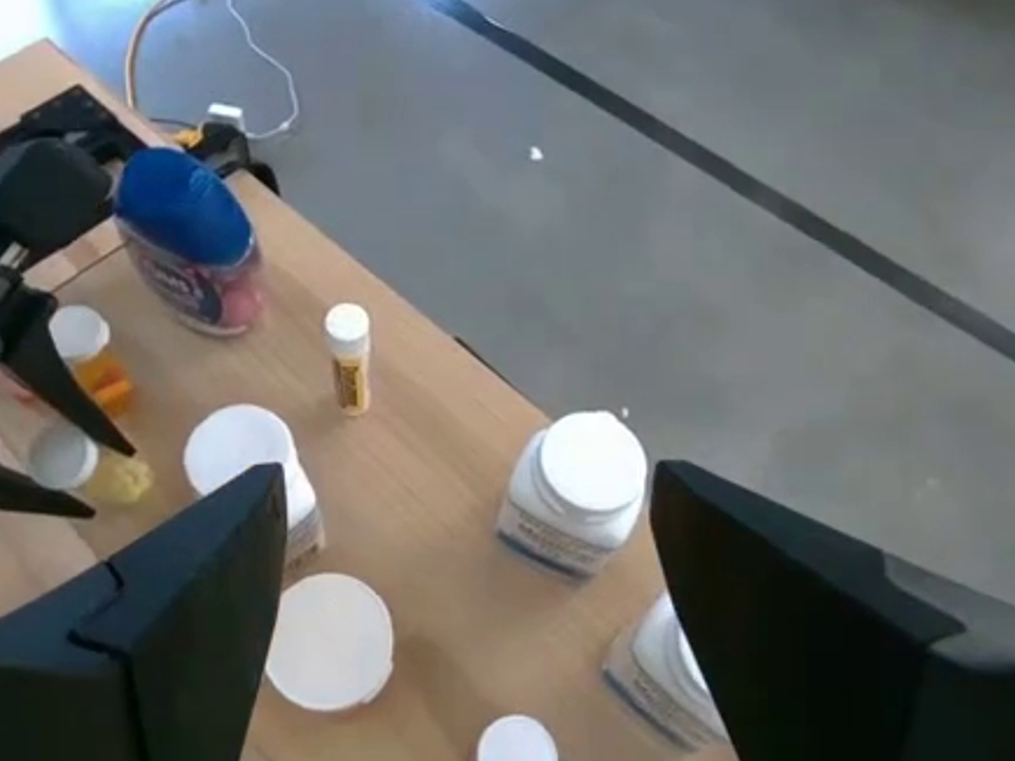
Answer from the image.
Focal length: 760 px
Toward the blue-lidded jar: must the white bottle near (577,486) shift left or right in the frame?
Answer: left
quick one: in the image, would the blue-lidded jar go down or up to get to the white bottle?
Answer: down
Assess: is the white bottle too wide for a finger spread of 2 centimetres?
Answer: yes
